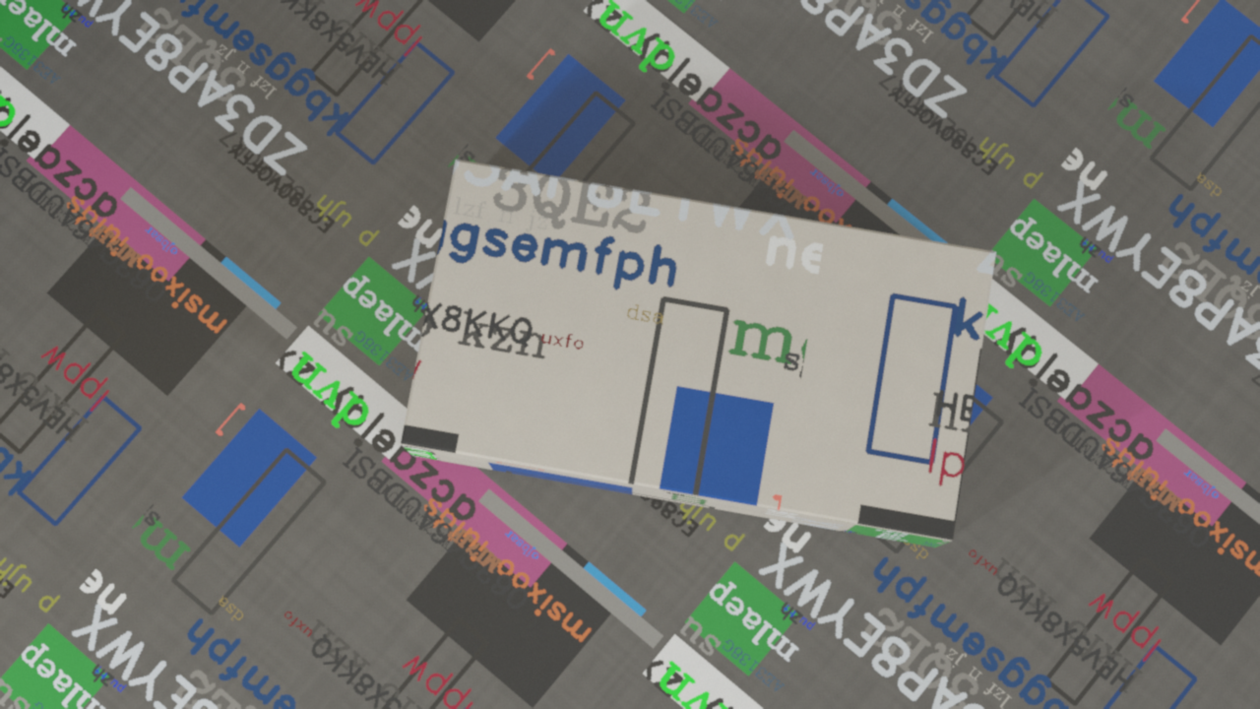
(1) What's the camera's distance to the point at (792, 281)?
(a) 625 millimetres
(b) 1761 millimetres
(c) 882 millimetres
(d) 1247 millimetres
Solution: a
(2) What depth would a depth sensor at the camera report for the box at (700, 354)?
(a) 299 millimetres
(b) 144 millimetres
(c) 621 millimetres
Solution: c
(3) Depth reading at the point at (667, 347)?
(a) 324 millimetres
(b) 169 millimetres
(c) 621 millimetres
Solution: c
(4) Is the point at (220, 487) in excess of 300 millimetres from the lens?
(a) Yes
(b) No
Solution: a
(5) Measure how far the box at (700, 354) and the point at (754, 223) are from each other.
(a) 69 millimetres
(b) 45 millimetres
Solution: b
